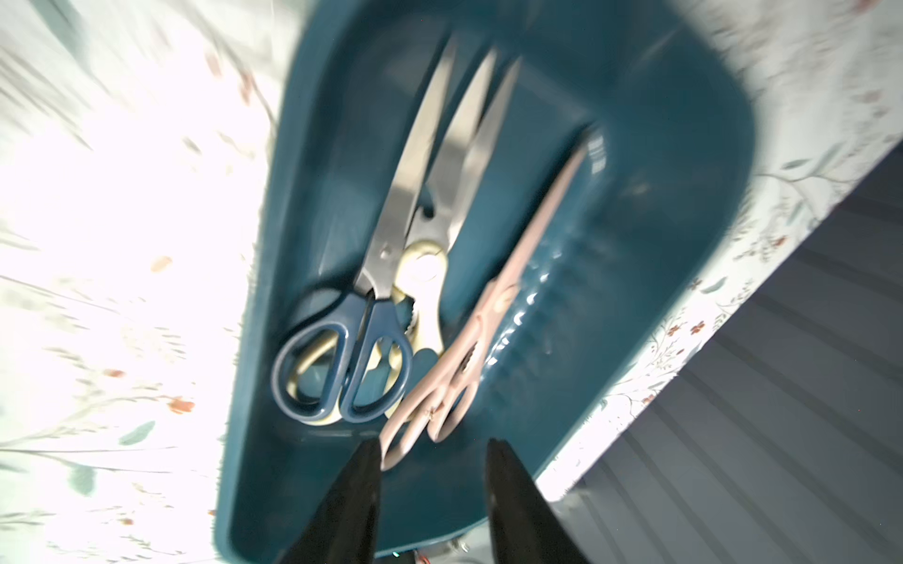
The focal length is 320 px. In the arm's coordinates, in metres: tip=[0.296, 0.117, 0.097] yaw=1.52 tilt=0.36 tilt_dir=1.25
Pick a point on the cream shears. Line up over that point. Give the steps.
Cream shears: pixel (424, 266)
Going straight down, the gripper lands at: (391, 311)
Gap right in the picture ≈ 0.019 m
Gap up in the picture ≈ 0.016 m
Picture right, in the arm's axes = (cos(yaw), sin(yaw)) = (cos(1.52), sin(1.52)) = (0.051, 0.999)
Picture up, in the arm's axes = (-sin(yaw), cos(yaw)) = (-0.999, 0.051)
Move = gap right × picture right + gap up × picture up = 0.019 × (0.051, 0.999) + 0.016 × (-0.999, 0.051) = (-0.015, 0.020) m
Target = tip + move = (0.296, 0.117) + (-0.015, 0.020) = (0.281, 0.137) m
Length of the move = √((-0.015)² + 0.020²) = 0.025 m
Lined up already (within 0.02 m)? 0.025 ≥ 0.02, so no
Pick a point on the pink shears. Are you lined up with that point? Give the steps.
Pink shears: pixel (493, 297)
Going straight down, the gripper lands at: (391, 311)
Gap right in the picture ≈ 0.056 m
Gap up in the picture ≈ -0.007 m, ignoring height (the point only appears above the landing spot because of the viewpoint)
Picture right, in the arm's axes = (cos(yaw), sin(yaw)) = (cos(1.52), sin(1.52)) = (0.051, 0.999)
Picture up, in the arm's axes = (-sin(yaw), cos(yaw)) = (-0.999, 0.051)
Move = gap right × picture right + gap up × picture up = 0.056 × (0.051, 0.999) + (-0.007) × (-0.999, 0.051) = (0.010, 0.056) m
Target = tip + move = (0.296, 0.117) + (0.010, 0.056) = (0.306, 0.173) m
Length of the move = √(0.010² + 0.056²) = 0.057 m
Lined up (within 0.02 m)? 0.057 ≥ 0.02, so no
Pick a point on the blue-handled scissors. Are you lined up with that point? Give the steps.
Blue-handled scissors: pixel (386, 245)
Going straight down, the gripper lands at: (391, 311)
Gap right in the picture ≈ 0.001 m
Gap up in the picture ≈ 0.030 m
Picture right, in the arm's axes = (cos(yaw), sin(yaw)) = (cos(1.52), sin(1.52)) = (0.051, 0.999)
Picture up, in the arm's axes = (-sin(yaw), cos(yaw)) = (-0.999, 0.051)
Move = gap right × picture right + gap up × picture up = 0.001 × (0.051, 0.999) + 0.030 × (-0.999, 0.051) = (-0.030, 0.003) m
Target = tip + move = (0.296, 0.117) + (-0.030, 0.003) = (0.266, 0.120) m
Length of the move = √((-0.030)² + 0.003²) = 0.030 m
Lined up (within 0.02 m)? 0.030 ≥ 0.02, so no
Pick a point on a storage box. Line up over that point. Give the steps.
Storage box: pixel (685, 146)
Going straight down, the gripper lands at: (391, 311)
Gap right in the picture ≈ 0.117 m
Gap up in the picture ≈ 0.069 m
Picture right, in the arm's axes = (cos(yaw), sin(yaw)) = (cos(1.52), sin(1.52)) = (0.051, 0.999)
Picture up, in the arm's axes = (-sin(yaw), cos(yaw)) = (-0.999, 0.051)
Move = gap right × picture right + gap up × picture up = 0.117 × (0.051, 0.999) + 0.069 × (-0.999, 0.051) = (-0.063, 0.120) m
Target = tip + move = (0.296, 0.117) + (-0.063, 0.120) = (0.233, 0.237) m
Length of the move = √((-0.063)² + 0.120²) = 0.136 m
Lined up already (within 0.02 m)? 0.136 ≥ 0.02, so no
